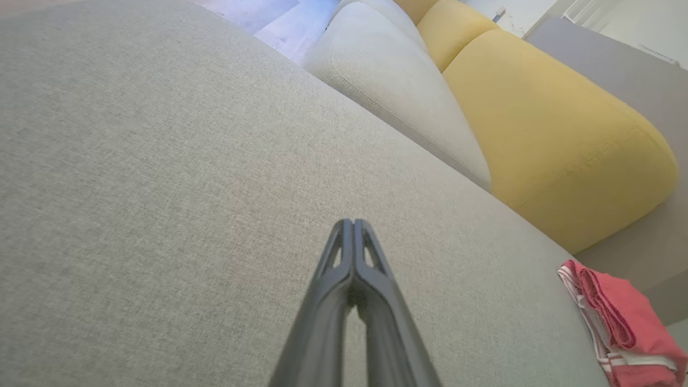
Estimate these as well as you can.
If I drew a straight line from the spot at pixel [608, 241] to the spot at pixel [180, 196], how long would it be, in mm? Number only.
1038
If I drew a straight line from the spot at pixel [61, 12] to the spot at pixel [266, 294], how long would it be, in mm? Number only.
300
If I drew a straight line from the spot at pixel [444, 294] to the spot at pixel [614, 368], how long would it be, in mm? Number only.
296
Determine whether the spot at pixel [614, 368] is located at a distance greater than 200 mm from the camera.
Yes.
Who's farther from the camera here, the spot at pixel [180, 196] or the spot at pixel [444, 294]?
spot at pixel [444, 294]
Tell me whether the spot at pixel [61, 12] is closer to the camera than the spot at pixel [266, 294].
No.
